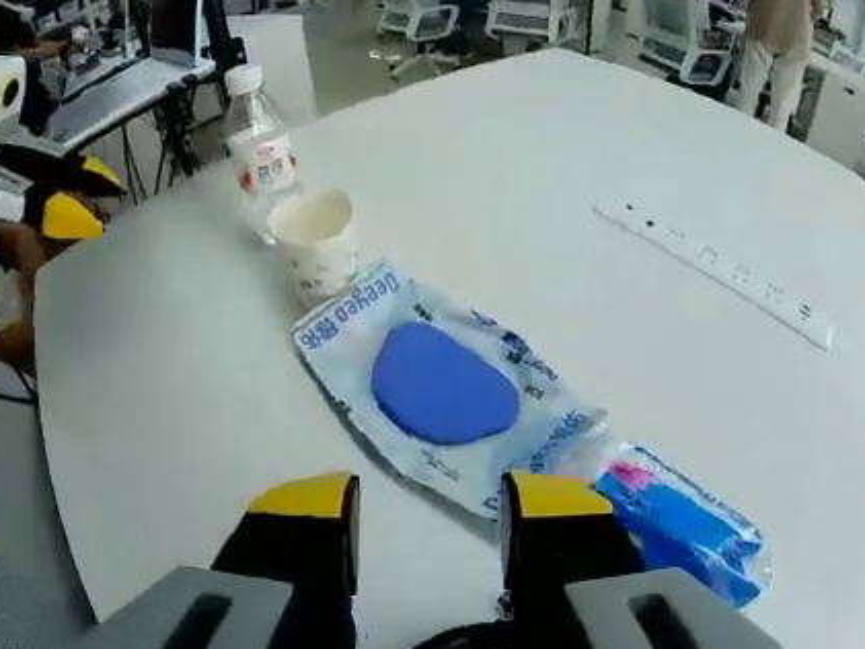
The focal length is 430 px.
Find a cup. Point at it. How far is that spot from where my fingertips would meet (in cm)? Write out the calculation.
Where the fingertips would meet: pixel (455, 458), depth: about 12.8 cm
Cup: pixel (331, 261), depth: about 30.6 cm
Forward = object depth - fingertip depth = 30.6 - 12.8 = 17.8 cm
Right of the fingertips: about -7.4 cm
Down from the fingertips: about -7.0 cm
Straight-line distance = sqrt(forward^2 + right^2 + down^2) = sqrt(17.8^2 + (-7.4)^2 + (-7.0)^2) = 20.5 cm
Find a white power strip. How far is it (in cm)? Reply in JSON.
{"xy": [642, 222], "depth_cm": 40.9}
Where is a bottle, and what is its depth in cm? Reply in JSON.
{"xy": [255, 120], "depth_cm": 33.1}
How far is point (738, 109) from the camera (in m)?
1.924
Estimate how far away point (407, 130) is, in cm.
59.0
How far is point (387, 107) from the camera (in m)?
0.665
